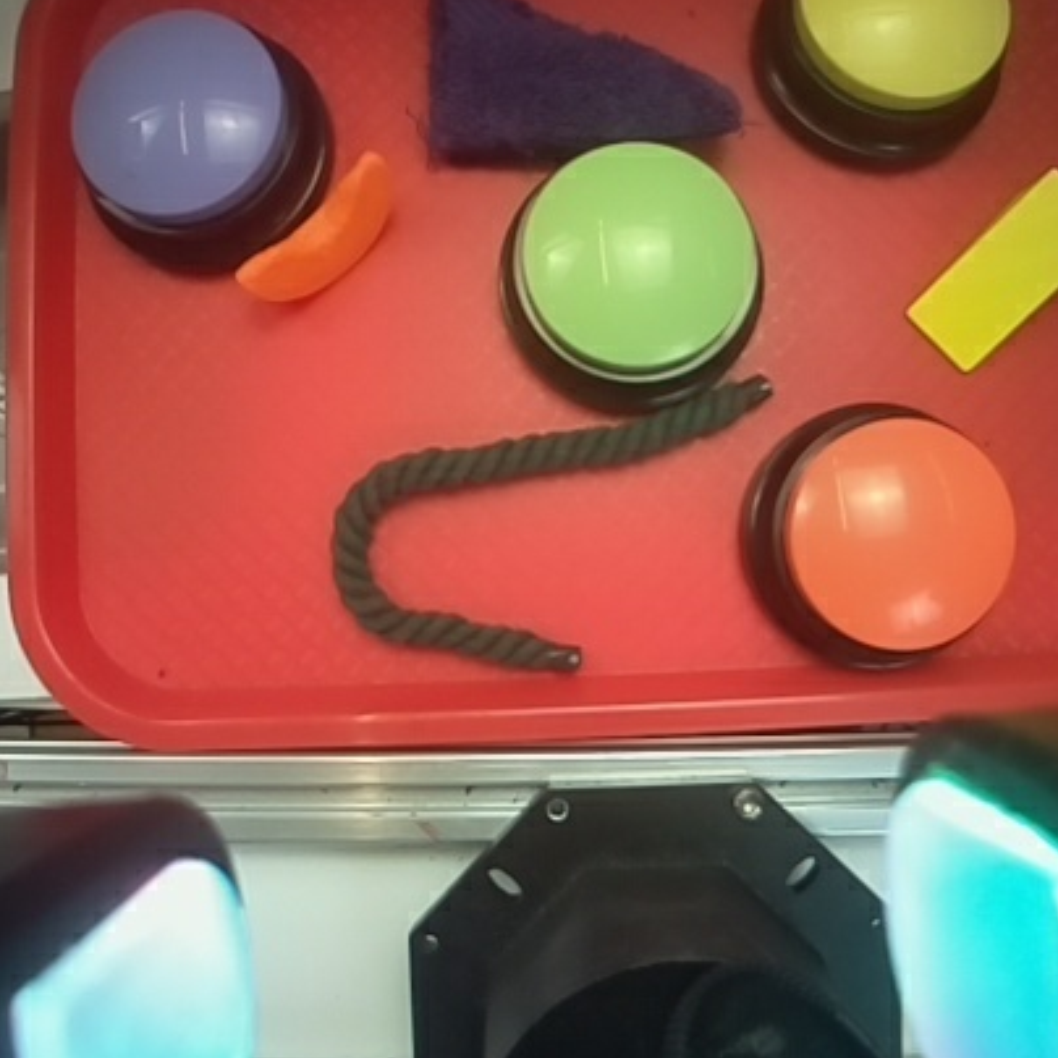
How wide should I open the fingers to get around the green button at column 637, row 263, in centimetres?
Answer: 8.3cm
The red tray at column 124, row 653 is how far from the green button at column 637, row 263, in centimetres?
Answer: 21.7cm
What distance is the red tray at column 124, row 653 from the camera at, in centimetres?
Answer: 29.3cm
